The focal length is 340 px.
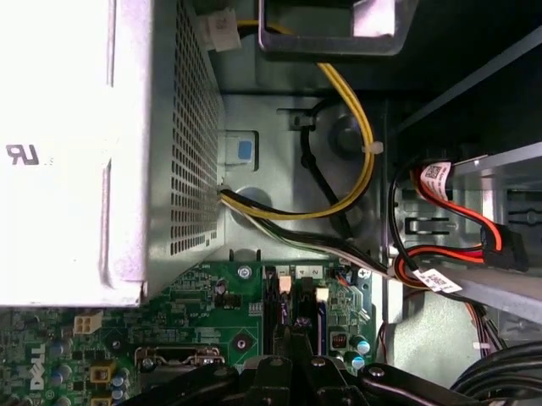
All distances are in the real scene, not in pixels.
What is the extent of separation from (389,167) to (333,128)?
1.76 inches

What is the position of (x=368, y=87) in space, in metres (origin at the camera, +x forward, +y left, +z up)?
(0.201, -0.060, 0.072)

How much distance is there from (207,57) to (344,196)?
12.3cm

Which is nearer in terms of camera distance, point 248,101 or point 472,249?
point 472,249

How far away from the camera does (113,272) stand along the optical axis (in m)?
0.064

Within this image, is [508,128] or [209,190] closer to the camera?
[508,128]

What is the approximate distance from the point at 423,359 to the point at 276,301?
0.110m

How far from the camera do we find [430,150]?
150 millimetres

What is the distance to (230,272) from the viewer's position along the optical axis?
20.5 cm

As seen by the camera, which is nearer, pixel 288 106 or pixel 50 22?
pixel 50 22

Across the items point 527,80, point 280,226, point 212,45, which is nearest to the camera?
point 527,80

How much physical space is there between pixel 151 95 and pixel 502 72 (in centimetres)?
12.6

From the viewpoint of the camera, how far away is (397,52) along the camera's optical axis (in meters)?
0.070

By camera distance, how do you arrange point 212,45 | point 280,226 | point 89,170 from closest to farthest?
point 89,170, point 212,45, point 280,226

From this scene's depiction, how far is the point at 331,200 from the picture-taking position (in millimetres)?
217

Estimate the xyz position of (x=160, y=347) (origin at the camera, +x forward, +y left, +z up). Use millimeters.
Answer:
(199, 65, -83)

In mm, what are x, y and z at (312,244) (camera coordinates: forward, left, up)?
(205, -26, -23)

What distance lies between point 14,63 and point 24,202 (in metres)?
0.027

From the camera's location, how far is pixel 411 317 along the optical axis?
0.735 feet

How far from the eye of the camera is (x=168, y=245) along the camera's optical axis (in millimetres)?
82

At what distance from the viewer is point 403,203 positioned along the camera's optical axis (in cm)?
21.6

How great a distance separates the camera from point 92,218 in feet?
0.210

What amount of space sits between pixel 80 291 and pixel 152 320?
0.152m
